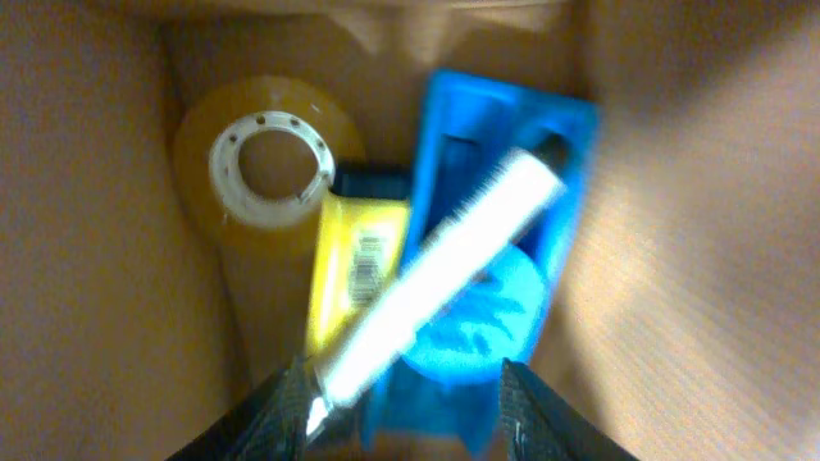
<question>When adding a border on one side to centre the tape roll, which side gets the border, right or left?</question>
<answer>Left</answer>
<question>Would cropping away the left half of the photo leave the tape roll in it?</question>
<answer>No</answer>
